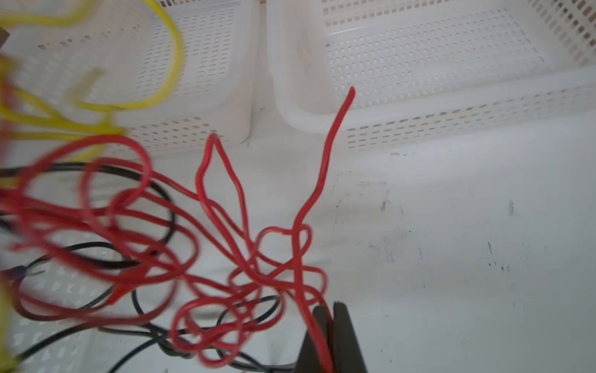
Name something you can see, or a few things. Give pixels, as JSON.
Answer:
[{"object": "red cable", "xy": [303, 207]}]

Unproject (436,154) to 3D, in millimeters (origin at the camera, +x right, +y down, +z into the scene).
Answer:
(148, -32, 249)

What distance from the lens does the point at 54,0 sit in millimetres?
334

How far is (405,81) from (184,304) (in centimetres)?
32.1

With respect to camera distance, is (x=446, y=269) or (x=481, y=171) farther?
(x=481, y=171)

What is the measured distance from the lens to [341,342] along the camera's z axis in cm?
7.3

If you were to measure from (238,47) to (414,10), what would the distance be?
26.2cm

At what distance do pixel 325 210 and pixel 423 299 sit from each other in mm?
114

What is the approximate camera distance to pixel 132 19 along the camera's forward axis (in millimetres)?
424

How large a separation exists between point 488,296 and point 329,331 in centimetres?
18.9

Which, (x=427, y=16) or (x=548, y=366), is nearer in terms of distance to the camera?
(x=548, y=366)

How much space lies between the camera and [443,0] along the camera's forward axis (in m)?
0.31

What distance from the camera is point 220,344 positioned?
21.5cm

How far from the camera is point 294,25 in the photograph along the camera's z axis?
25.0 cm

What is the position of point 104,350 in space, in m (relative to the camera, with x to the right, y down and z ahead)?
(-0.169, 0.135, 0.252)

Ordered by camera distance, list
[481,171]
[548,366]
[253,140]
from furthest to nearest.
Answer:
1. [253,140]
2. [481,171]
3. [548,366]

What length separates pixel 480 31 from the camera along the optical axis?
29.4 centimetres

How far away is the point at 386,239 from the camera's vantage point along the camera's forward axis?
22.9cm
